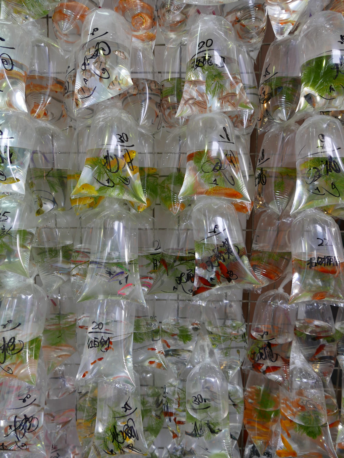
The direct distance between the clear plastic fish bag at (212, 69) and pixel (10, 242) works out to 64 cm.
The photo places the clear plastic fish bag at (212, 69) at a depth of 135 cm.
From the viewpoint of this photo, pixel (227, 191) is 137 cm away.
